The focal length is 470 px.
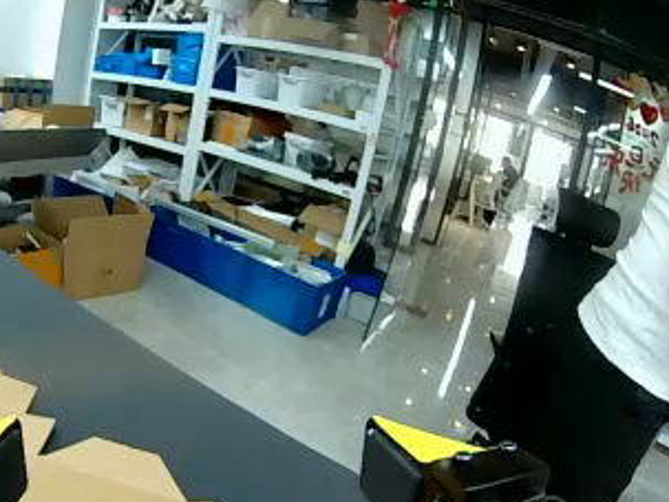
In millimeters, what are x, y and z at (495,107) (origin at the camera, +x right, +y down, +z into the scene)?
(1735, -1437, 4471)

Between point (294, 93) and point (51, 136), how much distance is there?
1.319 m

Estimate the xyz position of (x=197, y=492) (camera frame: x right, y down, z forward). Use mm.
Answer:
(-110, 214, 360)

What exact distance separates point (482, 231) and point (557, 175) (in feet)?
3.414

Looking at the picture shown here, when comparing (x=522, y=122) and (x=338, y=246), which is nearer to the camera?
(x=338, y=246)

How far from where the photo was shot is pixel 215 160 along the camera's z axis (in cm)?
302.3

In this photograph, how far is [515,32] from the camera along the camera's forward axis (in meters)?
3.667

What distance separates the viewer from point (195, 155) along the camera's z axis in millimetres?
2822

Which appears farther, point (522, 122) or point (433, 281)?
point (522, 122)

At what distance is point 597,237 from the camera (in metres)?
1.505

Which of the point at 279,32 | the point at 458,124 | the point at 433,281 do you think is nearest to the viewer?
the point at 279,32

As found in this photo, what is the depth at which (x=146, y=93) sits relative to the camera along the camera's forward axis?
3.166m

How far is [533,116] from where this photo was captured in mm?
4303

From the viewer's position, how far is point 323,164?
101.35 inches

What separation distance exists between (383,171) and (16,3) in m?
2.966

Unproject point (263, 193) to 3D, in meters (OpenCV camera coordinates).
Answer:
(-0.500, -0.412, 3.302)

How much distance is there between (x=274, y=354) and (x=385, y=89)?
136.9 centimetres

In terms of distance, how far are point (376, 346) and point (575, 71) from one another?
3.514m

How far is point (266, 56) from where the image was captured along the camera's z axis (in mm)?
2800

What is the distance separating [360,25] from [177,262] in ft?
5.454

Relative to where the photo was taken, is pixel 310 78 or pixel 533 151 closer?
pixel 310 78

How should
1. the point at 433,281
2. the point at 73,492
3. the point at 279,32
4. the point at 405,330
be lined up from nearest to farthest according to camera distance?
the point at 73,492, the point at 279,32, the point at 405,330, the point at 433,281

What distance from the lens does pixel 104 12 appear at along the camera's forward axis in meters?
3.040
